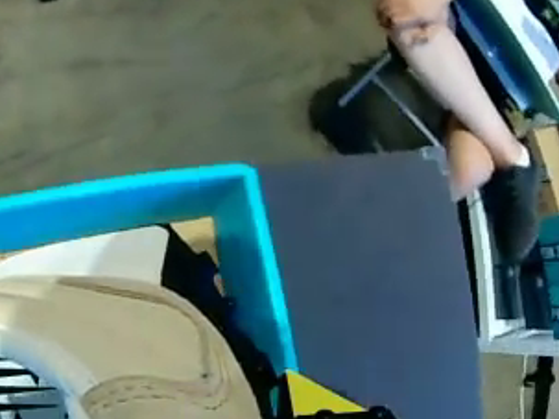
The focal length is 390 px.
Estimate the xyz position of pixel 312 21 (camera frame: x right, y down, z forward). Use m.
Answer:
(0.147, -0.789, 1.494)

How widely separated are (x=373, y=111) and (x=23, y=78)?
4.172 feet

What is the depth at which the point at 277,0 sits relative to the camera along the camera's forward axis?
1464 millimetres

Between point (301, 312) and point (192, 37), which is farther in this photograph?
point (192, 37)

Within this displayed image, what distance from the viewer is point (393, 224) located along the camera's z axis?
45.4 centimetres

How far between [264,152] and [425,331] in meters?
0.926

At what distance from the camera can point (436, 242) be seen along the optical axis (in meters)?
0.469

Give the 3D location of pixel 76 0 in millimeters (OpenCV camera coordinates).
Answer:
(-754, -812, 1182)

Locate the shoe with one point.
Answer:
(63, 351)

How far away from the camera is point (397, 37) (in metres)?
0.726

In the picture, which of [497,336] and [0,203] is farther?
[497,336]

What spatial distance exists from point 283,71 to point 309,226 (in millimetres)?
1095

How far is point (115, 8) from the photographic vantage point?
4.015 ft

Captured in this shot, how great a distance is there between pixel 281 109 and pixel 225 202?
107.8 cm

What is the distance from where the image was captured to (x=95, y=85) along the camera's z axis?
1132mm

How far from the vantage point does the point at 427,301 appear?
1.461 ft

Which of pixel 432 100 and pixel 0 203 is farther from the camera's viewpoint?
pixel 432 100

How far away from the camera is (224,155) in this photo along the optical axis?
3.996 feet
